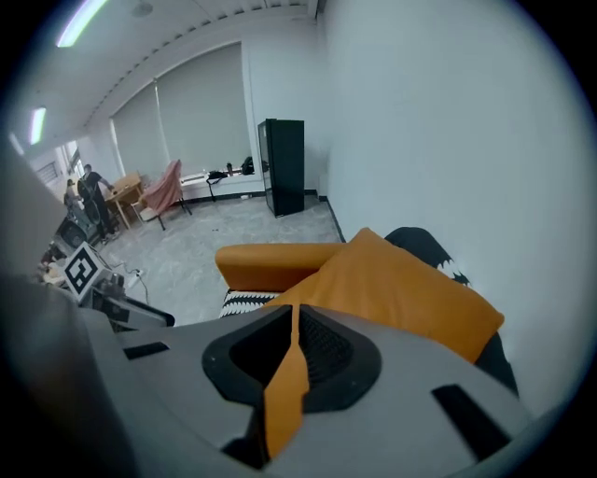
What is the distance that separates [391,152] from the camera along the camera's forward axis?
47.5 cm

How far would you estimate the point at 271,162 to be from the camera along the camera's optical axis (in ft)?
4.266

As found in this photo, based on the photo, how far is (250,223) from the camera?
163.0 cm

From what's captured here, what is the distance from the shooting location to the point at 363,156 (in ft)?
2.430

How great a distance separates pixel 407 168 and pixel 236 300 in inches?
31.33

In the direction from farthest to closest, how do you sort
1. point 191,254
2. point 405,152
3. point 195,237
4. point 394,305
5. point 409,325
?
point 195,237
point 191,254
point 405,152
point 394,305
point 409,325

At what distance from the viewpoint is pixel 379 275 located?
0.812 feet

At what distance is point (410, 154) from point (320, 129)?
1.702m

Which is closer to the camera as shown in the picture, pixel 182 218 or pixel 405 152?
pixel 405 152

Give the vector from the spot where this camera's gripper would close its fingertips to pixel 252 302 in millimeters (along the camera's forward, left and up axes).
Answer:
(366, 160, -187)

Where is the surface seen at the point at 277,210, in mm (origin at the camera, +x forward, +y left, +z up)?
(1645, 245, 316)

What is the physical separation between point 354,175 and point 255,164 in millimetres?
1613

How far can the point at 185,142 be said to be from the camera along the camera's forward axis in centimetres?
177.5

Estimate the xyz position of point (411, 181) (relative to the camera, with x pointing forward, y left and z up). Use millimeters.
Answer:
(389, -390, 191)

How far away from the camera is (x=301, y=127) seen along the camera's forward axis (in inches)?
47.37

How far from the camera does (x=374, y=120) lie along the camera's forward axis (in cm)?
54.1

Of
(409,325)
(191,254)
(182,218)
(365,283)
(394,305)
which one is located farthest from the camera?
(182,218)

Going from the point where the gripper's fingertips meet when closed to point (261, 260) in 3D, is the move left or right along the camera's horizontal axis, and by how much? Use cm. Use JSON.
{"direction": "left", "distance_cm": 10.9}

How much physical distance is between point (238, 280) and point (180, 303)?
796 millimetres

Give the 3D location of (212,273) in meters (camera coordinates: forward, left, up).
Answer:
(1.056, 0.719, -0.301)

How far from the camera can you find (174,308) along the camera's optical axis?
2.537 ft

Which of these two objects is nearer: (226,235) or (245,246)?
(245,246)

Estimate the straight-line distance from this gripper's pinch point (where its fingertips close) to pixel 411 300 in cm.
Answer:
21.9

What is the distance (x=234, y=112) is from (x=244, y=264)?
2374 millimetres

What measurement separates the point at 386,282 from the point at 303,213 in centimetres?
159.2

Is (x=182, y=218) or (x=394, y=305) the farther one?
(x=182, y=218)

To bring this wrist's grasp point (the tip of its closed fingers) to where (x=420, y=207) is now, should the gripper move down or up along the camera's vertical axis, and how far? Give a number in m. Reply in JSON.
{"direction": "up", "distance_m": 0.147}
